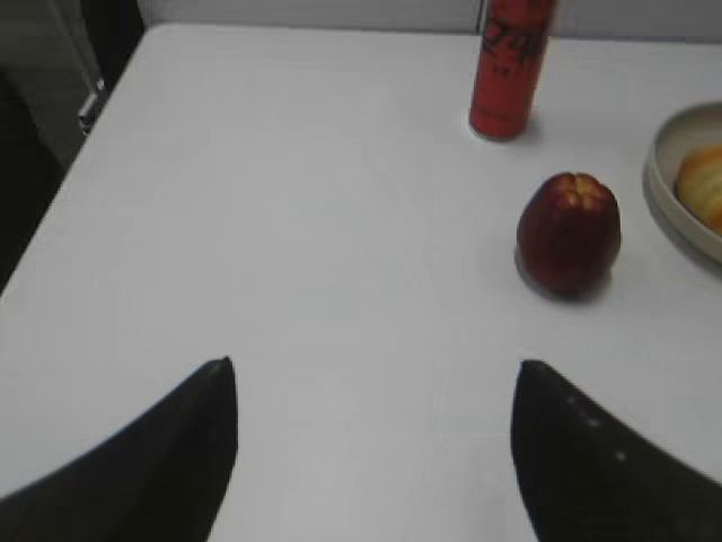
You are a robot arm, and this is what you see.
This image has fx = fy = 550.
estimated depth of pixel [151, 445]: 8 centimetres.
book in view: False.
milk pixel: Can't see any milk.
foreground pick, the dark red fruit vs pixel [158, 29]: The dark red fruit.
